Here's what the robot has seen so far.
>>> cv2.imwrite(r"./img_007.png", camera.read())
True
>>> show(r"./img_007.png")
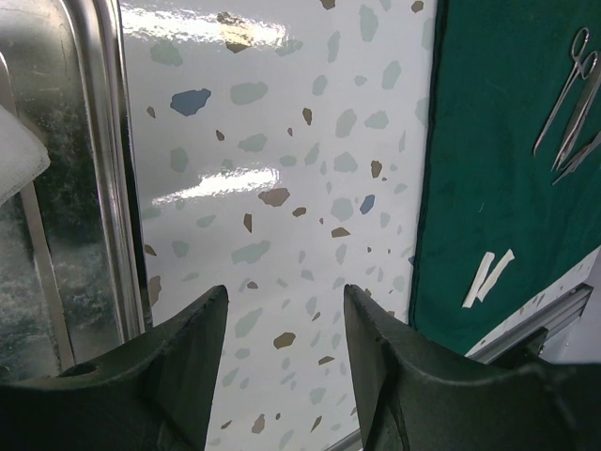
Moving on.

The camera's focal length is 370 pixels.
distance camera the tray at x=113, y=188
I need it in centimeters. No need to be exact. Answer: 17 cm.
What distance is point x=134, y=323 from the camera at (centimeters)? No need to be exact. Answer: 20 cm.
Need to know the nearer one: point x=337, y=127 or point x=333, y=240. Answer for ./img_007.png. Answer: Point x=337, y=127.
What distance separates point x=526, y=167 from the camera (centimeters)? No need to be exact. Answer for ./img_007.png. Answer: 39 cm.
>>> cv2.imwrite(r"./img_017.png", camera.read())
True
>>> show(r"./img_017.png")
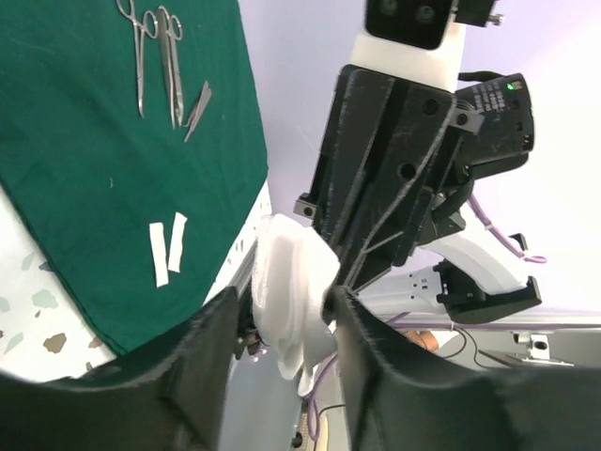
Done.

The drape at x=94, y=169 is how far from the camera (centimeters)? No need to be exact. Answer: 31 cm.
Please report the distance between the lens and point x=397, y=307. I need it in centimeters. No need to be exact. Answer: 54 cm.
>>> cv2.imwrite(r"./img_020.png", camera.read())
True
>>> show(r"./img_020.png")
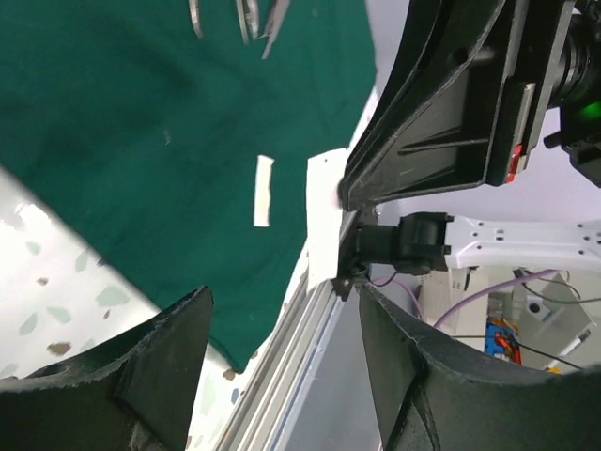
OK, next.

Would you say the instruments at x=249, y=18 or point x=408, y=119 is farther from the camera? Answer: The instruments at x=249, y=18.
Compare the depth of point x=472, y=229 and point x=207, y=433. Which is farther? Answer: Point x=472, y=229.
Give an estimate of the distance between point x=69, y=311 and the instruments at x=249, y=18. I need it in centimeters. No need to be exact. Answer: 29 cm.
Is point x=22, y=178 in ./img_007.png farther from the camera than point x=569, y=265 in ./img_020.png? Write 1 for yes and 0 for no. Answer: 0
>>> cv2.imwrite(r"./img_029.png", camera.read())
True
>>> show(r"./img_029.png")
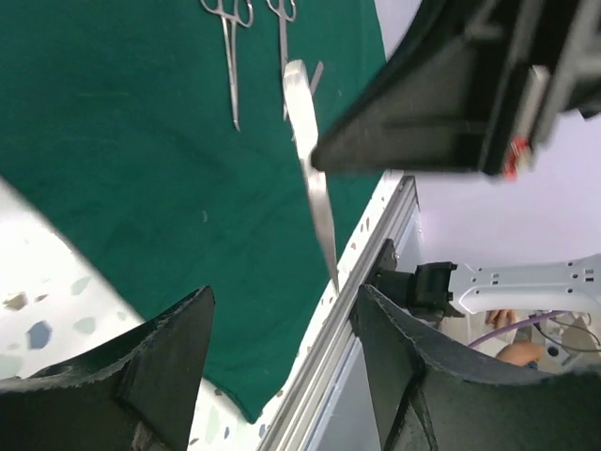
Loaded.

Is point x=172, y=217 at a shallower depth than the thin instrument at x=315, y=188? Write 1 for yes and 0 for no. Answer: 0
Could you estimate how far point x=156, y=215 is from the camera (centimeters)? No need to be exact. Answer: 27 cm.
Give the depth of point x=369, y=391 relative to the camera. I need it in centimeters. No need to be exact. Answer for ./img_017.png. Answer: 8 cm.
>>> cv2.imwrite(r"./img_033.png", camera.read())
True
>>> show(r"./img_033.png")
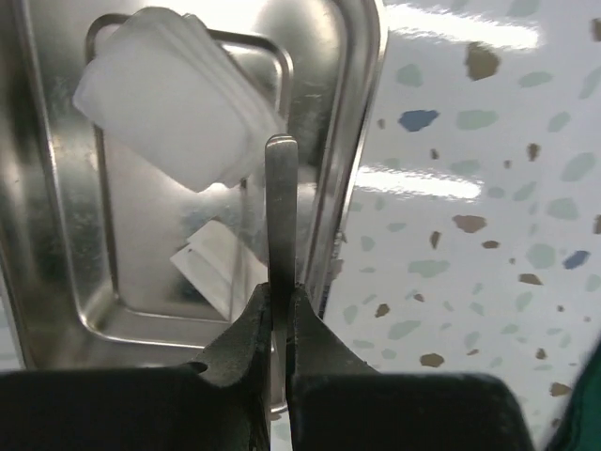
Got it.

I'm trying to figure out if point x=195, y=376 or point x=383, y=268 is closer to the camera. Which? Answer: Point x=195, y=376.
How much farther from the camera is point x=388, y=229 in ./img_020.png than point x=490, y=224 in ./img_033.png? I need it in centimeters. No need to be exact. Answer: 34 cm.
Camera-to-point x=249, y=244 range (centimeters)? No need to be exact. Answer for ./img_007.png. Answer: 22 cm.
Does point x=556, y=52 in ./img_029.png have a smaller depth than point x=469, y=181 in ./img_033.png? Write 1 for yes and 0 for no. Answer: 1
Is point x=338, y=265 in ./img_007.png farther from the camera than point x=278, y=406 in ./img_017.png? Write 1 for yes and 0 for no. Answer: 0
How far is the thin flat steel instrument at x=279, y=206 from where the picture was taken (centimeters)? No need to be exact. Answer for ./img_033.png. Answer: 11 cm.
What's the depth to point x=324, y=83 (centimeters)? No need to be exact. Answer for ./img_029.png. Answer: 47 cm.
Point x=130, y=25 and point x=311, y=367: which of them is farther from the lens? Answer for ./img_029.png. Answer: Point x=311, y=367.
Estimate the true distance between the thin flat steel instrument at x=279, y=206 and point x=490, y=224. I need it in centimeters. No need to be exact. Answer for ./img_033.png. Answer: 16 cm.
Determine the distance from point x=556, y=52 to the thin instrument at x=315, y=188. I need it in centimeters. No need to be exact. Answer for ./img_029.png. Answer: 12 cm.
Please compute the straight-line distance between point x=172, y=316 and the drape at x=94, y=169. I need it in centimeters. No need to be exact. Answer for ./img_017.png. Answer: 19 cm.
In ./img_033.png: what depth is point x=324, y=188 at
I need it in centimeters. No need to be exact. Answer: 20 cm.
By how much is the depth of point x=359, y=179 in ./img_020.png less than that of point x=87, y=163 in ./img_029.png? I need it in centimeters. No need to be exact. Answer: 6 cm.
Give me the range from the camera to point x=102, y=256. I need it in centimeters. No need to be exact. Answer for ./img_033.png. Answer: 22 cm.
